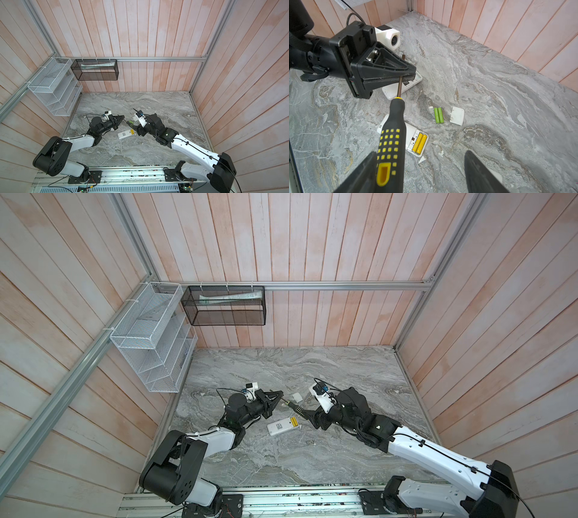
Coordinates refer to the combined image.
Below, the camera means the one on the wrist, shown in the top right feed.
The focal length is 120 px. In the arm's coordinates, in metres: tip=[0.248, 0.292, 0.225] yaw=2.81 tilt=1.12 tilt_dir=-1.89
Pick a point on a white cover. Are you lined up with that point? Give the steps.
White cover: at (457, 115)
Spot straight below the gripper: (421, 176)
Offset right in the picture ≈ 0.104 m
Offset up in the picture ≈ 0.129 m
Picture right, in the arm's axes = (cos(yaw), sin(yaw)) = (cos(2.81), sin(2.81)) = (-0.946, 0.326)
Picture up, in the arm's axes = (-sin(yaw), cos(yaw)) = (-0.326, -0.946)
Move = offset right * picture right + offset up * picture up = 0.104 * (-0.946, 0.326) + 0.129 * (-0.326, -0.946) = (-0.140, -0.088) m
Goal = tip + move = (0.248, 0.292) + (-0.140, -0.088) = (0.108, 0.204) m
Length of the move = sqrt((-0.140)^2 + (-0.088)^2) = 0.165 m
Lined up (within 0.02 m)? 0.165 >= 0.02, so no
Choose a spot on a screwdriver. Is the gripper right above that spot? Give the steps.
Screwdriver: at (392, 142)
Spot straight below the gripper: (421, 176)
Offset right in the picture ≈ -0.021 m
Offset up in the picture ≈ 0.009 m
Picture right, in the arm's axes = (cos(yaw), sin(yaw)) = (cos(2.81), sin(2.81)) = (-0.946, 0.326)
Picture up, in the arm's axes = (-sin(yaw), cos(yaw)) = (-0.326, -0.946)
Move = offset right * picture right + offset up * picture up = -0.021 * (-0.946, 0.326) + 0.009 * (-0.326, -0.946) = (0.017, -0.015) m
Goal = tip + move = (0.248, 0.292) + (0.017, -0.015) = (0.265, 0.277) m
Length of the move = sqrt(0.017^2 + (-0.015)^2) = 0.023 m
Lined up (within 0.02 m)? 0.023 >= 0.02, so no
